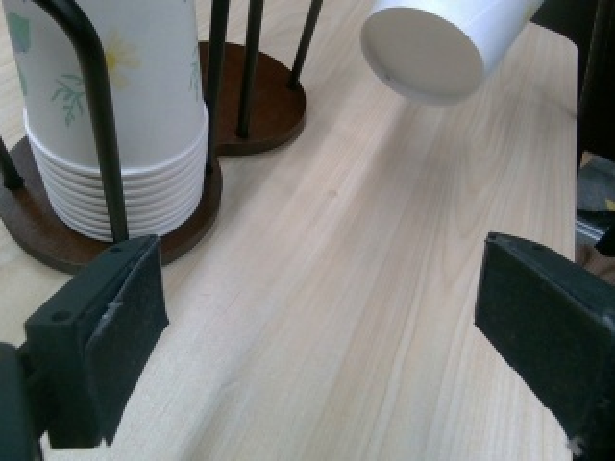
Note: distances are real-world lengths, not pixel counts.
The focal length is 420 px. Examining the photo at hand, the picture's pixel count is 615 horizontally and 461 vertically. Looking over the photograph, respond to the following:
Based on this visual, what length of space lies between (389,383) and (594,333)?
0.136 m

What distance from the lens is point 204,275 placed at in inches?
7.74

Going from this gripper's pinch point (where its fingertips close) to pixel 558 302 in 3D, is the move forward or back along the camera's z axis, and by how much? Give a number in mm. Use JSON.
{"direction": "back", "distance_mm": 44}

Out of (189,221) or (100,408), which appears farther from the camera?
(189,221)

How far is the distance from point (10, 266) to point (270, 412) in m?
0.130

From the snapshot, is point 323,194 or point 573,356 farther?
point 323,194

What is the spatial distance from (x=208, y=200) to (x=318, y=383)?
0.336ft

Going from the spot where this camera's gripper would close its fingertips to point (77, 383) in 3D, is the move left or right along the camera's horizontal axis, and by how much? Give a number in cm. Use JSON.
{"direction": "left", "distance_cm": 3.9}

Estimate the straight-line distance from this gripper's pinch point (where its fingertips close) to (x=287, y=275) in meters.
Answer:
0.096

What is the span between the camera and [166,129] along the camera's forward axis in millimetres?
149

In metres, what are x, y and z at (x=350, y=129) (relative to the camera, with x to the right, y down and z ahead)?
(0.029, -0.070, 0.291)

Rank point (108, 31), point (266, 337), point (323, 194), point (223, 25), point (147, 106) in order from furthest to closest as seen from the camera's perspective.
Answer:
1. point (323, 194)
2. point (266, 337)
3. point (223, 25)
4. point (147, 106)
5. point (108, 31)

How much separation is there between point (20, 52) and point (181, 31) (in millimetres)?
51

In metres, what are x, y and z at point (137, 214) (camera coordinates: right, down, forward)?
(-0.072, -0.007, 0.171)

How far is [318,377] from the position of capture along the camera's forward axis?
18.1 cm

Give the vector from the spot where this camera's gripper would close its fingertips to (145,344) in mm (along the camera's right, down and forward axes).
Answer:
(-37, 17, -26)

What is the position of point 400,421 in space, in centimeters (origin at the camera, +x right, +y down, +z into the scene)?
(3.9, 8.1, 17.9)

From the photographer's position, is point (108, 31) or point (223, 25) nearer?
point (108, 31)

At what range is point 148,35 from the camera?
0.122 metres

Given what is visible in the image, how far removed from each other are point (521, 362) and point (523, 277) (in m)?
0.017

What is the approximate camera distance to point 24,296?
169 millimetres

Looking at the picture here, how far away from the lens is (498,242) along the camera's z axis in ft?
0.264

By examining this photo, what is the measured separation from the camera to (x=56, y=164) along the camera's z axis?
15.0 centimetres

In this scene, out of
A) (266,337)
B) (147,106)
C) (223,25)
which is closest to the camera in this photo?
(147,106)

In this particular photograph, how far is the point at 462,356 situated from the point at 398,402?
0.043 meters

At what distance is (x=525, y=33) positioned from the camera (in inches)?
18.26

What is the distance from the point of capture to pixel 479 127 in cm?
33.0
